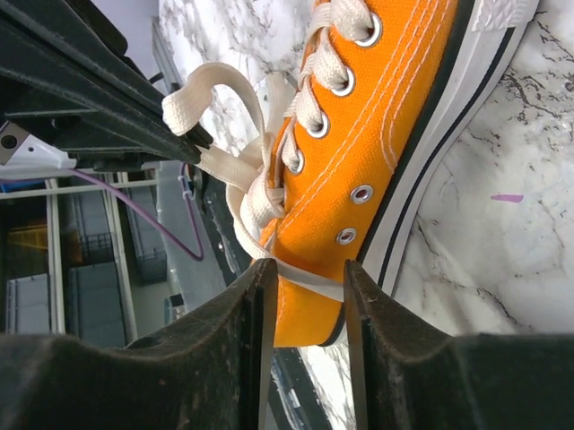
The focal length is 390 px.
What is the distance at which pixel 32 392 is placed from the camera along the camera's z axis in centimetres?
3.2

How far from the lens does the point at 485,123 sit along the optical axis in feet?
0.426

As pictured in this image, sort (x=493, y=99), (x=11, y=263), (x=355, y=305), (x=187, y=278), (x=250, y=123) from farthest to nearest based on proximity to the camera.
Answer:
1. (x=11, y=263)
2. (x=187, y=278)
3. (x=250, y=123)
4. (x=493, y=99)
5. (x=355, y=305)

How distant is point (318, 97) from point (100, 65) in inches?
2.84

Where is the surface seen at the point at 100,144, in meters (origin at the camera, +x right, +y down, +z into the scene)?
(-0.077, -0.029, 0.168)

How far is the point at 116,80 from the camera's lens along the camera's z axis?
0.440 ft

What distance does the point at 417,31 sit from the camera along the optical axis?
103 millimetres

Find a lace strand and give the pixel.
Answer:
[313,283]

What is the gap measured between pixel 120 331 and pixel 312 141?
94.09 inches

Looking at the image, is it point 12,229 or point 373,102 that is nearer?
point 373,102

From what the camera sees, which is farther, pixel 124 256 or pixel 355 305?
pixel 124 256

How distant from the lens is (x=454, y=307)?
6.13 inches

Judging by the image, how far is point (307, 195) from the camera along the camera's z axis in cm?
13.9

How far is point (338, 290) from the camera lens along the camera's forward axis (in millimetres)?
160

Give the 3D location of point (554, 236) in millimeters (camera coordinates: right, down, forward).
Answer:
(83, 7, 113)

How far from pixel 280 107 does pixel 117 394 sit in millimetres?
242

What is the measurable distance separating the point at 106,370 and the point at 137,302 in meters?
2.585

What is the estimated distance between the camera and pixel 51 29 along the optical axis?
130 millimetres
